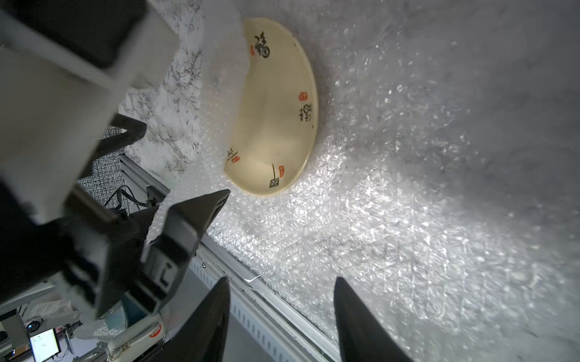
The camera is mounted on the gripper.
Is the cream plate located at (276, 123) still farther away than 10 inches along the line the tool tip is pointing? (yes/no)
no

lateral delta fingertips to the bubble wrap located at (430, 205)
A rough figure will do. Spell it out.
right four inches

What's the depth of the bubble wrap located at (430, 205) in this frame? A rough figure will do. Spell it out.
five inches

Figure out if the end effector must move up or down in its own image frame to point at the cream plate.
up

